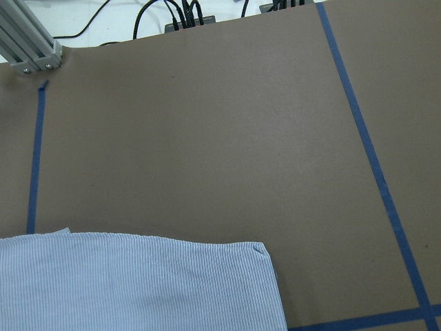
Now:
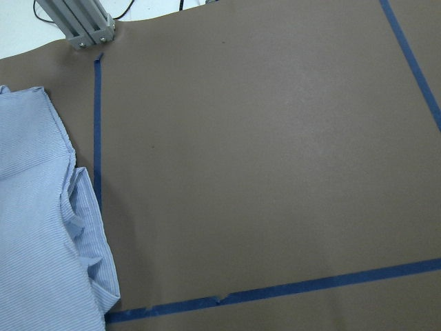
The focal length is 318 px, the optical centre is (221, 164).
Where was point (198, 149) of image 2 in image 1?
[140, 190]
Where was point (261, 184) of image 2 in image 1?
[201, 231]
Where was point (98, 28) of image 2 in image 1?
[43, 55]
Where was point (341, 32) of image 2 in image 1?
[290, 73]
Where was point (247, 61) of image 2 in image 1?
[195, 97]
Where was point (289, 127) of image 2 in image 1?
[233, 170]
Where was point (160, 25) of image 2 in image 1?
[111, 53]
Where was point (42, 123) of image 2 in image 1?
out of view
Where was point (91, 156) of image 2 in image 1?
[28, 193]
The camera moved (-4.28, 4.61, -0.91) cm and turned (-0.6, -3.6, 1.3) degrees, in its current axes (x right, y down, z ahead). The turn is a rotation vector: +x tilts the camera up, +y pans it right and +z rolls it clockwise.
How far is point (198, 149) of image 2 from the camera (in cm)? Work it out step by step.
Same point in image 1: (140, 190)
Lens distortion: small
Corrected for the turn = (140, 190) rotated by (0.6, 3.6, -1.3) degrees = (162, 188)
Disparity in y = 188 - 149 = 39 px
Pixels from centre = 188 - 164 = 24 px
Depth = (focal length × move down - pixels from centre × move ahead) / disparity = (318 × 4.61 - 24 × (-0.91)) / 39 = (1465.98 - (-21.84)) / 39 = 1487.82 / 39 = 38.1 cm
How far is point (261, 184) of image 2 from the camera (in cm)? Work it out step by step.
Same point in image 1: (201, 231)
Lens distortion: small
Corrected for the turn = (201, 231) rotated by (0.6, 3.6, -1.3) degrees = (223, 228)
Disparity in y = 228 - 184 = 44 px
Pixels from centre = 228 - 164 = 64 px
Depth = (focal length × move down - pixels from centre × move ahead) / disparity = (318 × 4.61 - 64 × (-0.91)) / 44 = (1465.98 - (-58.24)) / 44 = 1524.22 / 44 = 34.6 cm
